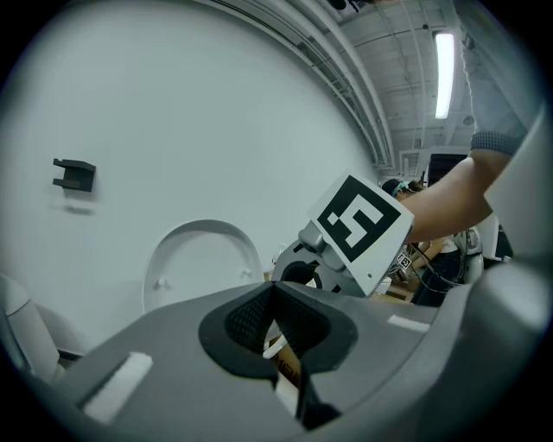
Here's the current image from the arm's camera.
The front-to-back separation from the spot at pixel (263, 152) back to the spot at pixel (337, 123) is 21 inches.
Of the two, the spot at pixel (296, 202) and the spot at pixel (319, 217), the farther is the spot at pixel (296, 202).
The real-world distance between the spot at pixel (388, 224) and the spot at pixel (319, 217) is approximately 2 inches.
Out of the spot at pixel (388, 224) and the spot at pixel (212, 148), closest to the camera is the spot at pixel (388, 224).
In camera coordinates, the spot at pixel (189, 133) has a depth of 17 inches.
The direct distance between the spot at pixel (263, 152) and the spot at pixel (212, 148) works out to 11 inches.
